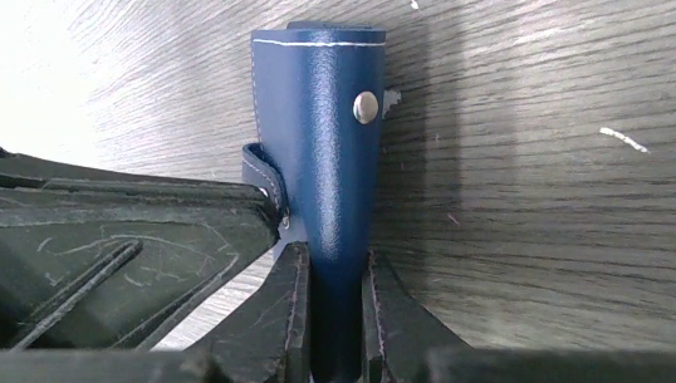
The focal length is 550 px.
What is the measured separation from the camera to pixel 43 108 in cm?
46.3

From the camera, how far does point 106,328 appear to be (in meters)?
0.152

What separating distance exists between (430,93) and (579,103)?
4.0 cm

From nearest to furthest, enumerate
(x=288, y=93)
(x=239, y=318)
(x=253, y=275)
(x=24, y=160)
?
(x=239, y=318) → (x=288, y=93) → (x=24, y=160) → (x=253, y=275)

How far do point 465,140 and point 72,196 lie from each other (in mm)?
102

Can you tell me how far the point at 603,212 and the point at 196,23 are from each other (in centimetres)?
17.9

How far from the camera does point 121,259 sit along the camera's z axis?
5.65 inches

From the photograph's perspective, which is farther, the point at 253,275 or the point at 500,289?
the point at 253,275

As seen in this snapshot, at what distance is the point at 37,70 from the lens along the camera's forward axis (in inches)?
17.72

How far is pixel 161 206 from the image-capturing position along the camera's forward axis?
14.2 cm

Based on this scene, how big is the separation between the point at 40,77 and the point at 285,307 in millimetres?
430

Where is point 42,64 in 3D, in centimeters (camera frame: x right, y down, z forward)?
(-23.5, -10.1, 43.7)

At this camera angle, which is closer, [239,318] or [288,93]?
[239,318]

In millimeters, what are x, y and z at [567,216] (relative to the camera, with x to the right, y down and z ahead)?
(50, 6, 118)

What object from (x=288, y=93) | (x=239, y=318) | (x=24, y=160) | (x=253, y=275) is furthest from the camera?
(x=253, y=275)

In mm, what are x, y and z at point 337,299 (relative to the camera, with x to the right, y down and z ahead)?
(0, 25, 125)

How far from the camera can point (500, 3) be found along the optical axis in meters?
0.119

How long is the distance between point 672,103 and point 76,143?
15.96 inches

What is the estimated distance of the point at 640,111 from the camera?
4.00 inches

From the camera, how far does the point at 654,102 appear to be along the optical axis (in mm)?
99

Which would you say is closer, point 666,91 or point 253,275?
point 666,91

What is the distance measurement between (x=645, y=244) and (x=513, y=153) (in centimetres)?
3.4

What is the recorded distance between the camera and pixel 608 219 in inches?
4.35
